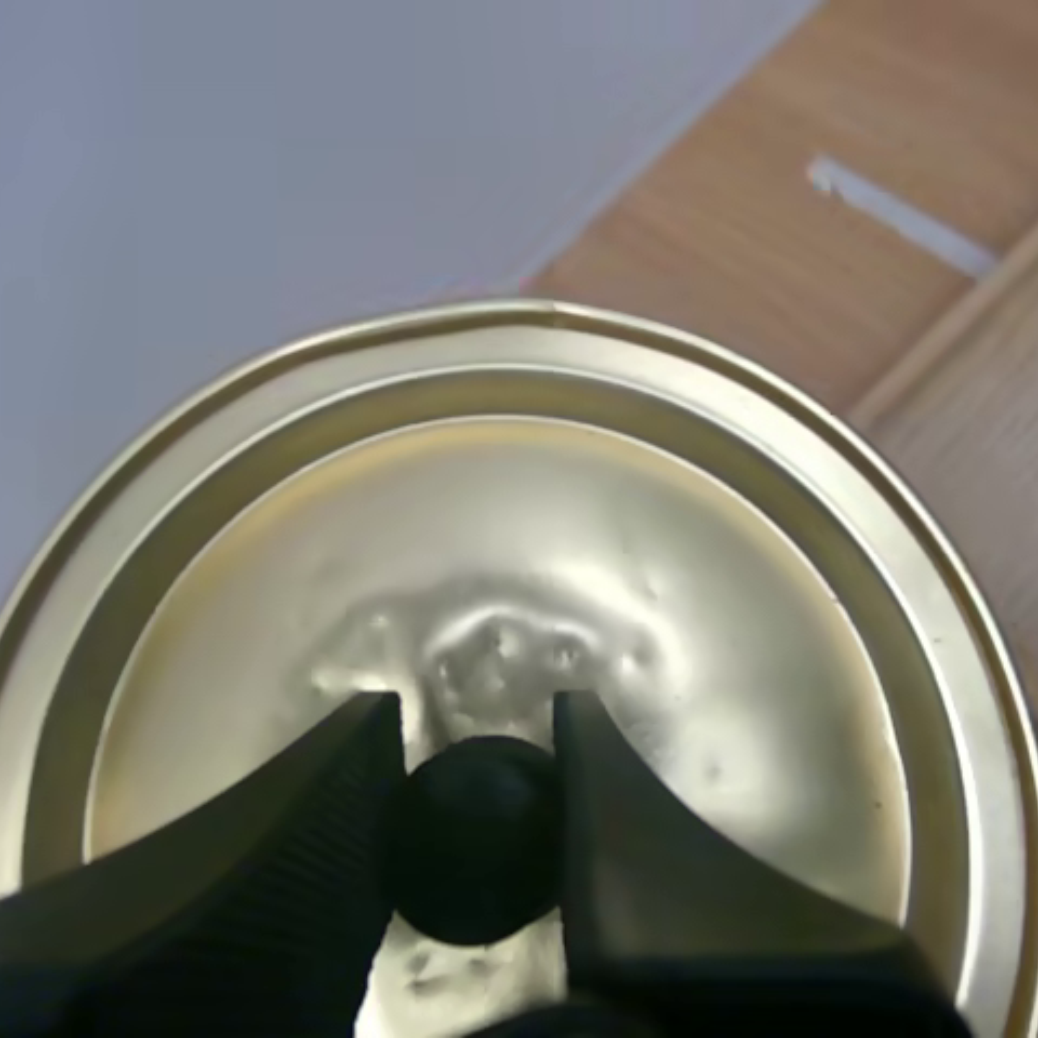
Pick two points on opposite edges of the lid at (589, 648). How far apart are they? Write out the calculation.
True span ≈ 15.9 cm
Edges: (23, 581), (1021, 699)
Span in the image = √((1021 - 23)² + (699 - 581)²) = 1005 px
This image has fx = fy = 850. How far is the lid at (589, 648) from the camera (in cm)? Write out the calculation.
Depth = focal length × true span / span in the image = 850 × 15.9 / 1005 = 13.4 cm
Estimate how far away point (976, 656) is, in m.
0.126
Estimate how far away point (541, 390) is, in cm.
14.7
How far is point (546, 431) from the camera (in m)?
0.150
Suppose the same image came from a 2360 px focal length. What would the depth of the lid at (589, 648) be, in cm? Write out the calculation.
Depth = focal length × true span / span in the image = 2360 × 15.9 / 1005 = 37.3 cm
